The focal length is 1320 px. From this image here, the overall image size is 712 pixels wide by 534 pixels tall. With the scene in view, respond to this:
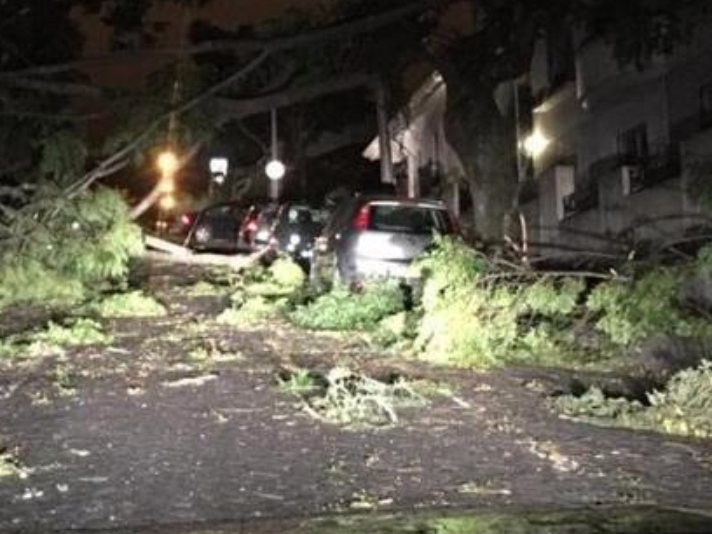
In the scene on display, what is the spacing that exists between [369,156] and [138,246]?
111 feet

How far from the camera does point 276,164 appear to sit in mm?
43807

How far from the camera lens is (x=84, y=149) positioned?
723 inches

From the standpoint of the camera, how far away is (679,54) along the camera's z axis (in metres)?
22.5

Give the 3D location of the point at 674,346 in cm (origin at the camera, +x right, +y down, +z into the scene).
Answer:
(328, 81, 1416)

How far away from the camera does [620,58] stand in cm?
1790

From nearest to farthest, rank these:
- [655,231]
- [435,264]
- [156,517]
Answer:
[156,517], [435,264], [655,231]

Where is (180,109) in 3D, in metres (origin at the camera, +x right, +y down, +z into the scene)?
(-2.46, -2.22, 18.37)

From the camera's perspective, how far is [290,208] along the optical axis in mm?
27005

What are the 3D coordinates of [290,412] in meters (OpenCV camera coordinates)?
(-0.55, 1.22, 11.08)

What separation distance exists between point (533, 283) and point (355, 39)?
314 inches

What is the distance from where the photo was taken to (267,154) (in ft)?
171

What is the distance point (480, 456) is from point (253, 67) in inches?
435

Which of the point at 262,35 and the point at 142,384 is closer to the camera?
the point at 142,384

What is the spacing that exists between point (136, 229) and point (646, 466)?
10432 mm

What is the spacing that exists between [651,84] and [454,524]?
2043 cm

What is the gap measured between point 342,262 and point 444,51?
15.1 feet

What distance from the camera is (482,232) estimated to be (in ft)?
68.9

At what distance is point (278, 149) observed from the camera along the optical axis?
51.8 m

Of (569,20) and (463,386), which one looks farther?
(569,20)

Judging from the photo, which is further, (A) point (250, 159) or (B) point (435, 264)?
(A) point (250, 159)

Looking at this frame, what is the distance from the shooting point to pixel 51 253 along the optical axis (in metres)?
17.3

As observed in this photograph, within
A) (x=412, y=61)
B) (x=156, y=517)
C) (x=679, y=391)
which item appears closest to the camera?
(x=156, y=517)
